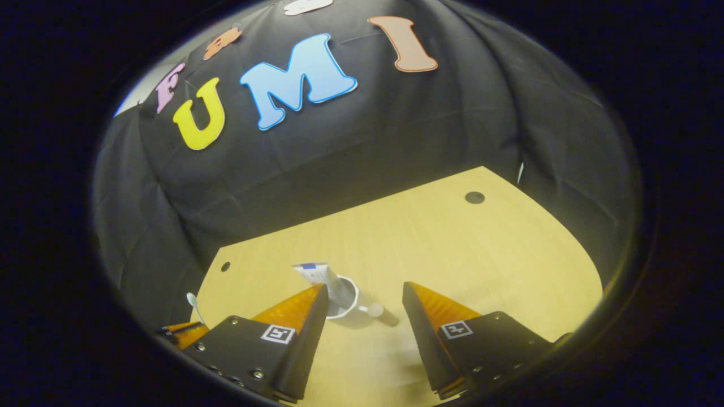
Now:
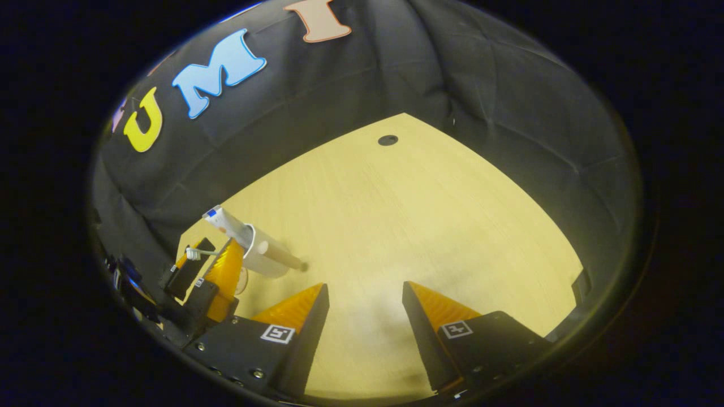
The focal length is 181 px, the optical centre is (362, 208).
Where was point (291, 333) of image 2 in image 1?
on the gripper
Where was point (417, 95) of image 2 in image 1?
[493, 146]
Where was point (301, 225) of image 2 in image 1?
[392, 281]
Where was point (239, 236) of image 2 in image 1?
[336, 294]
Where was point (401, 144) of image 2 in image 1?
[488, 204]
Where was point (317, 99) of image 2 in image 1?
[404, 140]
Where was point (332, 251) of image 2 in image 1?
hidden
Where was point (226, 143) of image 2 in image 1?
[298, 168]
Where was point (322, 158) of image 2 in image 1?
[409, 206]
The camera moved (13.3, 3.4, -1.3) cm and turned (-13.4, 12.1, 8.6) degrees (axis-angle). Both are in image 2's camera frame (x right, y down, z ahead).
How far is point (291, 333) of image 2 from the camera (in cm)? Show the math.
In image 1: it moves with the camera, so can't triangulate
Depth by eye ≈ 6.5 cm
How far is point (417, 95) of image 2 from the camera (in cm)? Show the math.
In image 1: (493, 146)
Lens distortion: too large to triangulate
Depth by eye ≈ 55.1 cm
